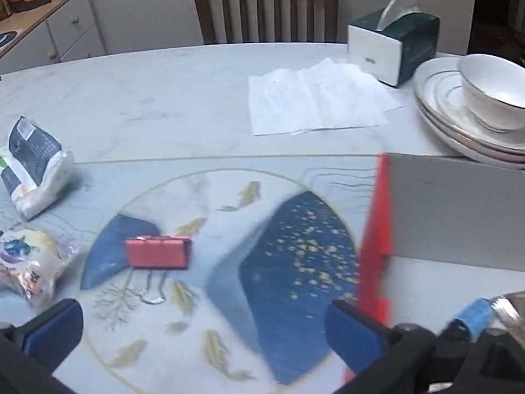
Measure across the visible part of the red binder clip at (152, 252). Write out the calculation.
Real size ≈ 5.5 cm
Opposite edges: (127, 252), (190, 252)
Apparent size = 190 − 127 = 63 px
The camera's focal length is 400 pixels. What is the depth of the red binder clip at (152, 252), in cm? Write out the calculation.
Depth = focal length × real size / apparent size = 400 × 5.5 / 63 = 34.9 cm
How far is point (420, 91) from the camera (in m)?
0.404
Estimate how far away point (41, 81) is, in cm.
68.0
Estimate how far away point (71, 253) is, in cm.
35.0
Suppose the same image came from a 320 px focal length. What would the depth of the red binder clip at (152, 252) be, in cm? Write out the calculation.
Depth = focal length × real size / apparent size = 320 × 5.5 / 63 = 27.9 cm
